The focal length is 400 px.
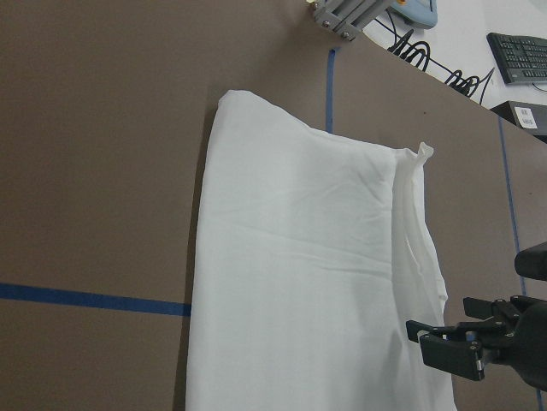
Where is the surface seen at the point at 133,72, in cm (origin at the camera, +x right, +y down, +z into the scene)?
(-12.8, -12.4, 36.4)

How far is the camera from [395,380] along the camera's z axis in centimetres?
42.5

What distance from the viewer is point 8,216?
281 mm

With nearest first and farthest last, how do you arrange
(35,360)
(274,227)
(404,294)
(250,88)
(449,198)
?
(35,360) < (274,227) < (250,88) < (404,294) < (449,198)

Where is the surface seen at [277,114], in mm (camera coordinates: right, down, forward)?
(4, -100, 427)

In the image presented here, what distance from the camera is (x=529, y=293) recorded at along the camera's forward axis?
62.5cm

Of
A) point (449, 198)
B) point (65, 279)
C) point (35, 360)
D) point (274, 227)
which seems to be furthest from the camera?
point (449, 198)

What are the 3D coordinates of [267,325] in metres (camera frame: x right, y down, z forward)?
(-0.005, 0.107, 0.362)

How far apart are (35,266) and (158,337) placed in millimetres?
104

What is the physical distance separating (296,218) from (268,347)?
0.426 ft

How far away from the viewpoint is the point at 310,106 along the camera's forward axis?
1.570ft

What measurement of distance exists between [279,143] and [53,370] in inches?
11.18

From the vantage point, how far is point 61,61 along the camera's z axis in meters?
0.330

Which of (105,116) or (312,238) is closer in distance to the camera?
(105,116)

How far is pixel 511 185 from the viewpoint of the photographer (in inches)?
27.04

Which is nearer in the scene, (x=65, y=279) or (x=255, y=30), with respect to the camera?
(x=65, y=279)

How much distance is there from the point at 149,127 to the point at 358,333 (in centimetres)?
29.2

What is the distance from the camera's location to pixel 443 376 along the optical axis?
1.528 feet

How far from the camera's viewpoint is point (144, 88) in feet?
1.198

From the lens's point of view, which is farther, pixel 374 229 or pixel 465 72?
pixel 465 72

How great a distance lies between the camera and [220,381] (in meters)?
0.324

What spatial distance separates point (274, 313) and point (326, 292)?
6.8cm

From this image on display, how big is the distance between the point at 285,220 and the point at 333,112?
172mm
